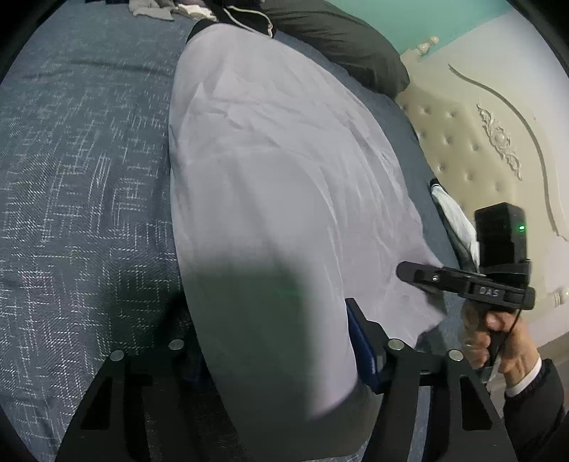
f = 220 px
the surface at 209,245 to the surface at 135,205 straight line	6.0 cm.
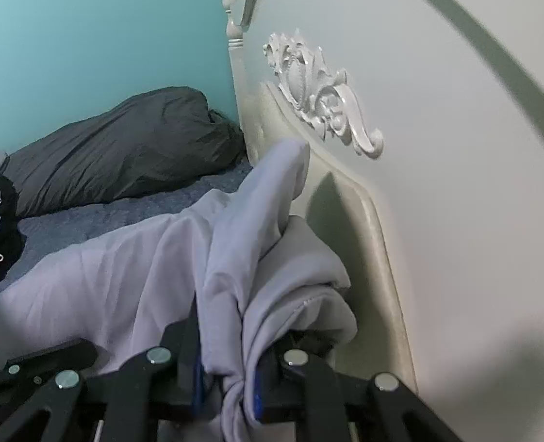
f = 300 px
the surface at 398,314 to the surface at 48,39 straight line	121.0 cm.
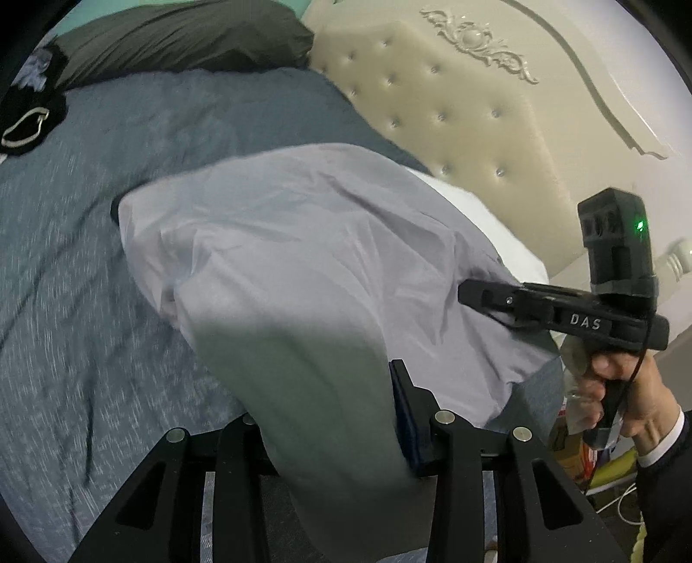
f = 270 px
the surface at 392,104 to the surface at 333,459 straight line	76.0 cm.
